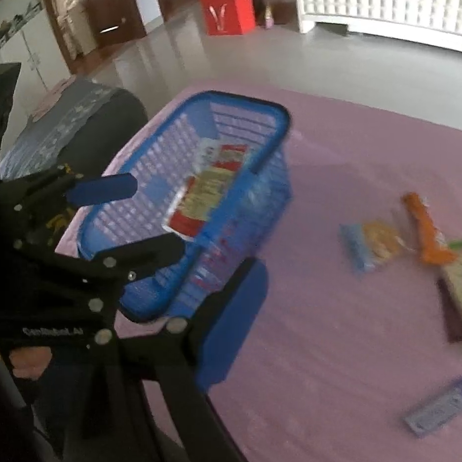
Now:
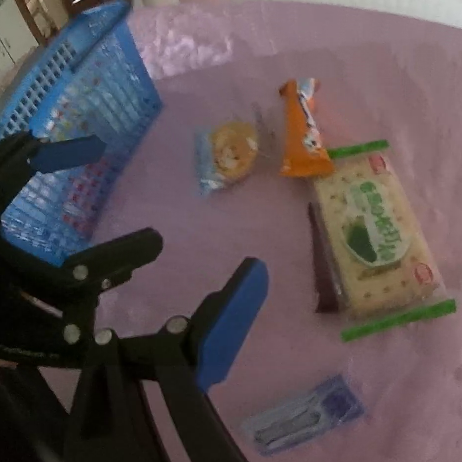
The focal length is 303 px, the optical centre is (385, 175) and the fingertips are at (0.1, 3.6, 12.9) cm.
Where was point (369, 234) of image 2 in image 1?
out of view
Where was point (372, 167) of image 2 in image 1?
out of view
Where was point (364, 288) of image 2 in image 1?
out of view
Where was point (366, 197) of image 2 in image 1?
out of view
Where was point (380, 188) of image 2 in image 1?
out of view
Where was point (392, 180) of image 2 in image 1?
out of view
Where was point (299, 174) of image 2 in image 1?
[435, 262]
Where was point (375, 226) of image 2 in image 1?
out of view
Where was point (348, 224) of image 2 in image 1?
out of view
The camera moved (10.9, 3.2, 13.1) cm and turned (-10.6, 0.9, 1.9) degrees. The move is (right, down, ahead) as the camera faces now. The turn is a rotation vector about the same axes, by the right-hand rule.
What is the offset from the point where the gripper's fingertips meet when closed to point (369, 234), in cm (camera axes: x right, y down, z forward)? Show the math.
In image 1: out of view, so can't triangulate
Depth by eye: about 18.0 cm
Right of the camera = (x - centre x) * depth / focal length = (369 - 385) * 18.0 / 303 = -1.0 cm
Down from the camera = (y - centre y) * depth / focal length = (234 - 175) * 18.0 / 303 = 3.5 cm
Offset = (right, down, depth) - fingertips = (-1.0, 3.5, 18.0) - (0.1, 3.6, 12.9) = (-1.1, -0.1, 5.1) cm
Between the fingers? no
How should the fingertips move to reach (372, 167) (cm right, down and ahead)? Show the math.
In image 1: out of view, so can't triangulate
Depth by eye: about 21.1 cm
Right of the camera = (x - centre x) * depth / focal length = (372 - 385) * 21.1 / 303 = -0.9 cm
Down from the camera = (y - centre y) * depth / focal length = (167 - 175) * 21.1 / 303 = -0.6 cm
Offset = (right, down, depth) - fingertips = (-0.9, -0.6, 21.1) - (0.1, 3.6, 12.9) = (-1.0, -4.2, 8.2) cm
Between the fingers? no
